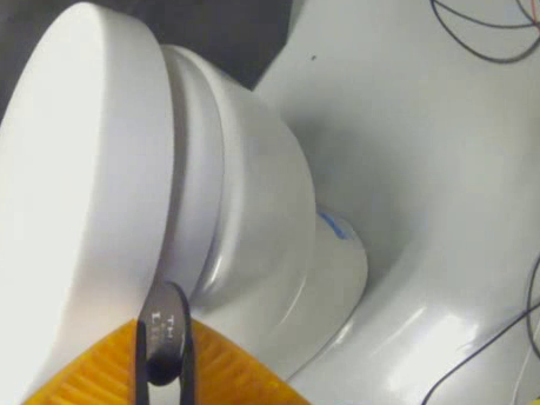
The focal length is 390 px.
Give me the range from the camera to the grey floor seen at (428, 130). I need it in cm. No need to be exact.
Approx. 53 cm.
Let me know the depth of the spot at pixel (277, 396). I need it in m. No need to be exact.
Approx. 0.10 m.
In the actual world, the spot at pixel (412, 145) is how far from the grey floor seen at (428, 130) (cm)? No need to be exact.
Approx. 4 cm.
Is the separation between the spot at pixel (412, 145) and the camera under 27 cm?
No.
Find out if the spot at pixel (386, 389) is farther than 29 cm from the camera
Yes.
